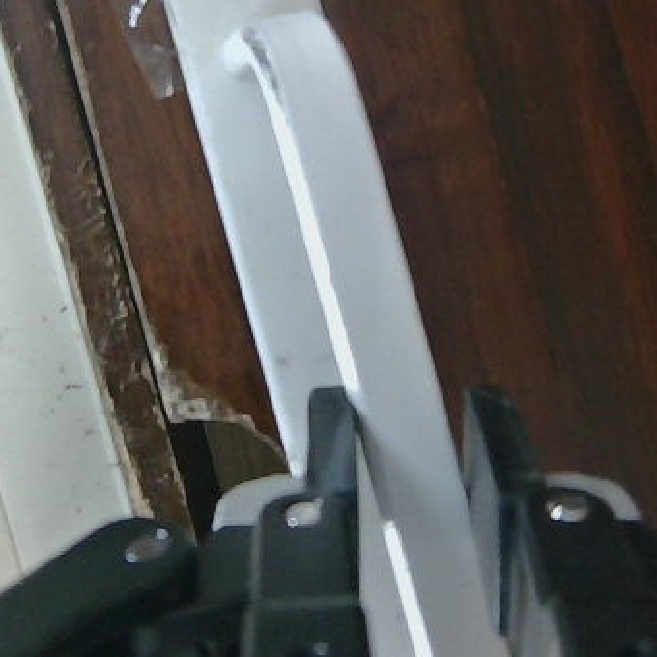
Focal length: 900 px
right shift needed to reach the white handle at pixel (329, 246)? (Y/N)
N
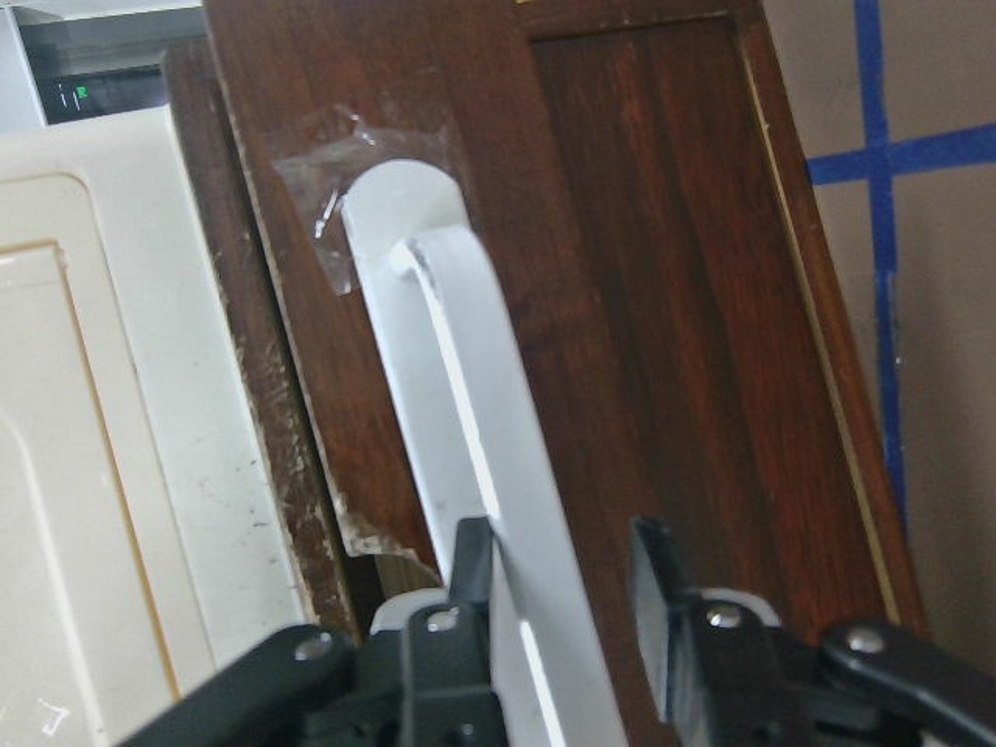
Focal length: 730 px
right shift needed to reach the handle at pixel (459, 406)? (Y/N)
N
